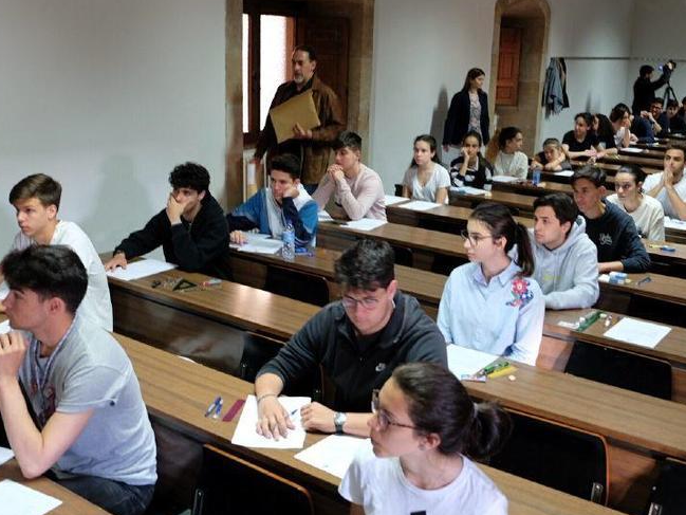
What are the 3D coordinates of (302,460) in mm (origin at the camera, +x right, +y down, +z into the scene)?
(-120, 607, 2365)

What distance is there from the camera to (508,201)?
704 centimetres

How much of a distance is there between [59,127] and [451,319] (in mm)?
3511

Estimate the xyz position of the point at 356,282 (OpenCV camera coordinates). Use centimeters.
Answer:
(4, 8, 253)

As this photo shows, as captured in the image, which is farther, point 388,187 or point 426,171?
point 388,187

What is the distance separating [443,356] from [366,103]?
6.10m

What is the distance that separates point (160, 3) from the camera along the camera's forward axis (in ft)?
20.2

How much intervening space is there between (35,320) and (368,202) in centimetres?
386

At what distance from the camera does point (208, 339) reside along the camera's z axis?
3.93m

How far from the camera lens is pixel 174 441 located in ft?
8.96

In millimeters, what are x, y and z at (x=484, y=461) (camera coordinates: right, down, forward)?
(518, 745, 2867)

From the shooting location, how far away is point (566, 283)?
4134mm

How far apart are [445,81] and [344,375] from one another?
7699mm

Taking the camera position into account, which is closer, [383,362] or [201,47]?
[383,362]

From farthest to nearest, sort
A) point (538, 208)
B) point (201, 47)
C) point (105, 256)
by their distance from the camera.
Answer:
1. point (201, 47)
2. point (105, 256)
3. point (538, 208)

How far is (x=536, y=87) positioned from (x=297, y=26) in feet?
17.3

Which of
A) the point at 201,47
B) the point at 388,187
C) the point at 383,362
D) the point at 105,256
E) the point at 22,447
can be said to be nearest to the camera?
the point at 22,447

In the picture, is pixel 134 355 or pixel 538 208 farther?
pixel 538 208

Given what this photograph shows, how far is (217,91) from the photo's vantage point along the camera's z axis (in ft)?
22.3

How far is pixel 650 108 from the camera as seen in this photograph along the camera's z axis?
13768 mm

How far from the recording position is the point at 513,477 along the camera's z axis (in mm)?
2334

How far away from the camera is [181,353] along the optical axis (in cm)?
413

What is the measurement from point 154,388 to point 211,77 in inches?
172
